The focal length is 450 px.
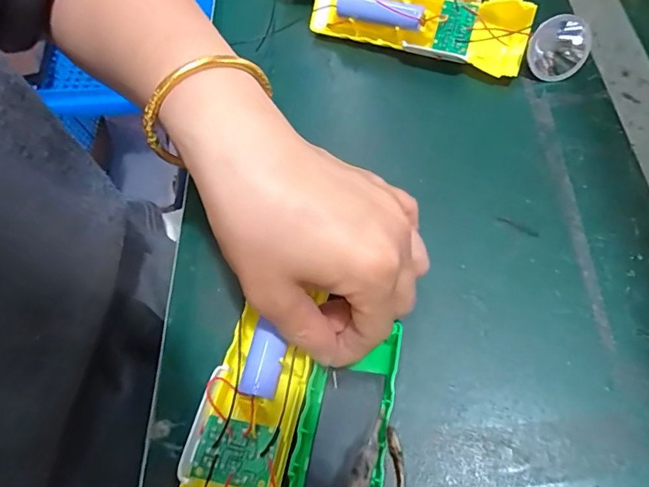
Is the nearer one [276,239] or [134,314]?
[276,239]

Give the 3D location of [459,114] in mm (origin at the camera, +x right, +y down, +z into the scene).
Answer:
(100, -95, 321)

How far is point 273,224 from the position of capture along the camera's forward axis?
0.572 feet

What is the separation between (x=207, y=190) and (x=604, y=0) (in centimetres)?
37.2

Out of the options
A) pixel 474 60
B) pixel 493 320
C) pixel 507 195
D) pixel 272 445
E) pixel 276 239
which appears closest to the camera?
pixel 276 239

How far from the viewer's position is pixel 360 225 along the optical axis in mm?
178

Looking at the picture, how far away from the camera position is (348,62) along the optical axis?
1.168ft

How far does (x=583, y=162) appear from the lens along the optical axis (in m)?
0.284

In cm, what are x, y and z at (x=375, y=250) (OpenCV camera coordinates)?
(2.0, 0.2, 17.7)

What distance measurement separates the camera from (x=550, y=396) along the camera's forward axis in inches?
8.99

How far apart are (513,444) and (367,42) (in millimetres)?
294

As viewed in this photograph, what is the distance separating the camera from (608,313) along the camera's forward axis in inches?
9.52

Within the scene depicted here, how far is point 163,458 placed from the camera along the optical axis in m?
0.240

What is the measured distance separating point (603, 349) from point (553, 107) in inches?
6.72

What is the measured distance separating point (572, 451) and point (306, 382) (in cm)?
13.5

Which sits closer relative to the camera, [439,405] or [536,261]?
[439,405]

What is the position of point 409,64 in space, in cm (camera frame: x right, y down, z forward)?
(6.6, -13.9, 34.1)

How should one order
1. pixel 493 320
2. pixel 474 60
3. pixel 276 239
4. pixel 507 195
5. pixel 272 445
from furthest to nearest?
pixel 474 60, pixel 507 195, pixel 493 320, pixel 272 445, pixel 276 239

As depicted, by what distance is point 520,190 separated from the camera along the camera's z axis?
0.923 ft

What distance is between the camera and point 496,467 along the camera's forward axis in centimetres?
21.8

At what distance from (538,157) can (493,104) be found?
0.054 metres

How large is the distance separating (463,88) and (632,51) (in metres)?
0.135

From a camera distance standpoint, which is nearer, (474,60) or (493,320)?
(493,320)
